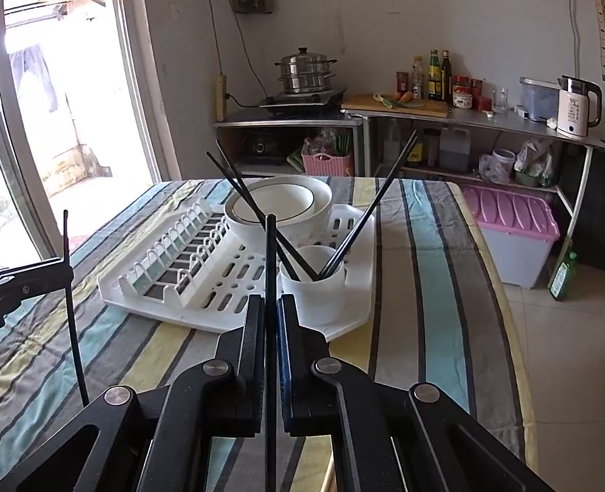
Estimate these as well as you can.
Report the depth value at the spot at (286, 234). ~0.39 metres
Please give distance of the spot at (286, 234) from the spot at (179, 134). ~1.12 metres
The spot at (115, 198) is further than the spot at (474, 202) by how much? ~1.22 metres
